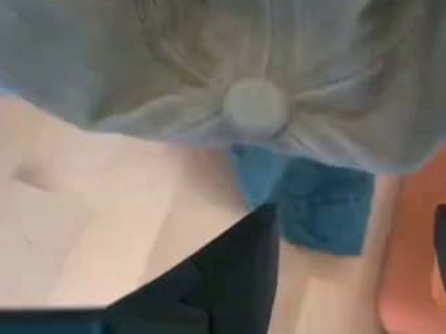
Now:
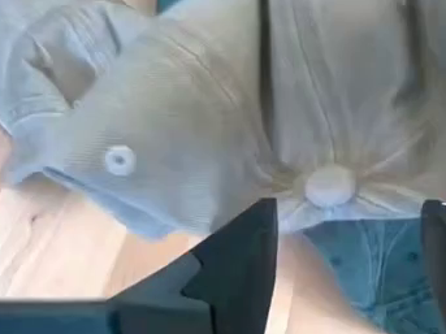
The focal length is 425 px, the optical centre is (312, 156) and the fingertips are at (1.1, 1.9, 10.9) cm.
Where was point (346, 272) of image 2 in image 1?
[247, 163]
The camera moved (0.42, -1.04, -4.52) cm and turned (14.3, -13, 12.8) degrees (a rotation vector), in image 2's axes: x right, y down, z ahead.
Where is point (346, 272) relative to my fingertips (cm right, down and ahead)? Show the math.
In image 1: (247, 163)
Lens distortion: small, but the point shifts too little to triangulate reliably
Estimated depth ≈ 32.8 cm
Right of the camera = (x − centre x) × depth ÷ focal length = (346 − 312) × 32.8 ÷ 425 = 2.6 cm
Down from the camera = (y − centre y) × depth ÷ focal length = (272 − 156) × 32.8 ÷ 425 = 9.0 cm
Offset = (right, down, depth) − fingertips = (2.6, 9.0, 32.8) − (1.1, 1.9, 10.9) = (1.5, 7.1, 21.9) cm
Would the fingertips close on that exact spot? no
